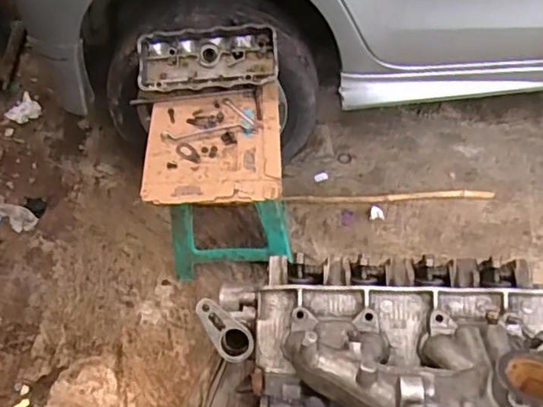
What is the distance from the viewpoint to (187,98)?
51.91 inches

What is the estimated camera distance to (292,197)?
173.3 cm

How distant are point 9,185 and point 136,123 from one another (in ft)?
1.555

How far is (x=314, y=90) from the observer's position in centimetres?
147.9

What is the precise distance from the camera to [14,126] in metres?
1.812

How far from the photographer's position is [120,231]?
5.381 ft

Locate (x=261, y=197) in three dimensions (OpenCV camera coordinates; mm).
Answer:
(-21, -13, 1166)

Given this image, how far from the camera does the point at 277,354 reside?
0.623 m

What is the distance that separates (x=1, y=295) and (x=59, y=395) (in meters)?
0.327

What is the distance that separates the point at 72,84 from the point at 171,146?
413mm

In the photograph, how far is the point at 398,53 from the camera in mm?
1378

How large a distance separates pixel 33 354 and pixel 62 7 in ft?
2.752

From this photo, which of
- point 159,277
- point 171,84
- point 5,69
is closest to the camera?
point 171,84

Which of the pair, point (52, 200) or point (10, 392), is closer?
point (10, 392)

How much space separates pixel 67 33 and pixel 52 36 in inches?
1.57

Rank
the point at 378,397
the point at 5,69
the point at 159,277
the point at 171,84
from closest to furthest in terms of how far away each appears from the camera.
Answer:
the point at 378,397, the point at 171,84, the point at 159,277, the point at 5,69

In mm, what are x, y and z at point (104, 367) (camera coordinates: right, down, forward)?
(-415, 408, 1419)

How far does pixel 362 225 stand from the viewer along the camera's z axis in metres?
1.640

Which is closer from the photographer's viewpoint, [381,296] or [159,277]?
[381,296]

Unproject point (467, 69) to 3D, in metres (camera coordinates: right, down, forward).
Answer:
(0.471, -0.323, 1.431)

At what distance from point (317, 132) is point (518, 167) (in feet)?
1.955

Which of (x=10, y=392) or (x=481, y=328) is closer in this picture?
(x=481, y=328)

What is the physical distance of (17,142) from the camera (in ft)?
5.863
